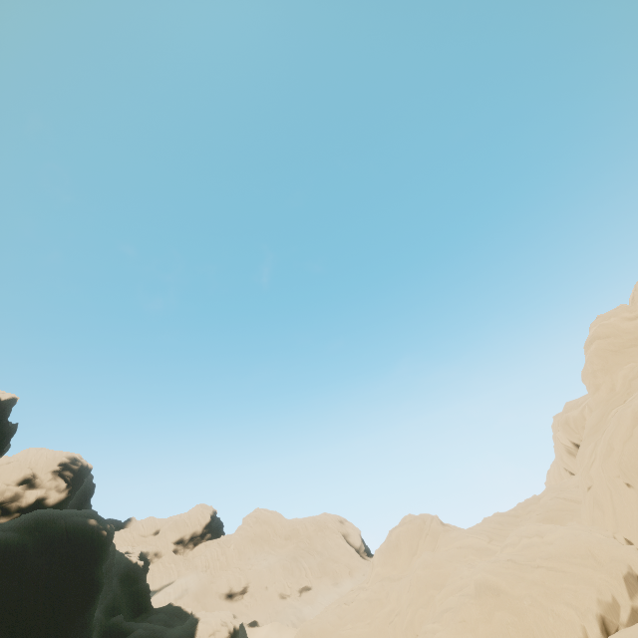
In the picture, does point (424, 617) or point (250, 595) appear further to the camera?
point (250, 595)

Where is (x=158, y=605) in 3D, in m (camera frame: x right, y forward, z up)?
(-34.92, 69.19, -62.16)

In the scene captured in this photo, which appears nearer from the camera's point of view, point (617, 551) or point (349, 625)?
point (617, 551)

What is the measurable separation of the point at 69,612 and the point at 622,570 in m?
45.5

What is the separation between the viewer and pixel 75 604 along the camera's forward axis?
32094mm

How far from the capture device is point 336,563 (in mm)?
70875

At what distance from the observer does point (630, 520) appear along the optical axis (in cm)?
1446

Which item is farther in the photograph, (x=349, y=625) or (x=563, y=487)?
(x=563, y=487)

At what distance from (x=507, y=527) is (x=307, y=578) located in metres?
64.1

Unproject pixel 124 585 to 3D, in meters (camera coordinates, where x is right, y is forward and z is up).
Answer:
(-30.64, 50.16, -41.93)

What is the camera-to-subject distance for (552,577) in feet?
39.3

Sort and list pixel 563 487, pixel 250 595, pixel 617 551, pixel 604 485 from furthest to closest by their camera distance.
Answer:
pixel 250 595, pixel 563 487, pixel 604 485, pixel 617 551

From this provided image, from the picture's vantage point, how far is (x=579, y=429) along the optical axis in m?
27.1

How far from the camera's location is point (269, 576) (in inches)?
2822

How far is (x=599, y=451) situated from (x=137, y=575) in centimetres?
6667

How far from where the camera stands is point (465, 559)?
19.0 m

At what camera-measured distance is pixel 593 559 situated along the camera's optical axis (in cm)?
1202

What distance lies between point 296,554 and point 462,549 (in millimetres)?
69385

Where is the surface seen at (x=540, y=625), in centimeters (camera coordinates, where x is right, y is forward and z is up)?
(741, 1066, -1025)

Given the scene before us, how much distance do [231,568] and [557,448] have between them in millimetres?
80540

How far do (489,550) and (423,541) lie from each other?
6.98 metres

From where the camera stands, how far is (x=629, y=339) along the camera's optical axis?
22.3 metres

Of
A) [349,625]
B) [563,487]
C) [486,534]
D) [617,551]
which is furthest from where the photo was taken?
[563,487]
